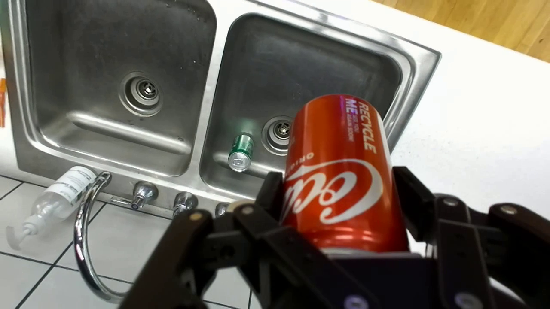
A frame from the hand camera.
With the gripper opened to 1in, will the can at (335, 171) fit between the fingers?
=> No
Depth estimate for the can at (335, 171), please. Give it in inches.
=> 5.4in
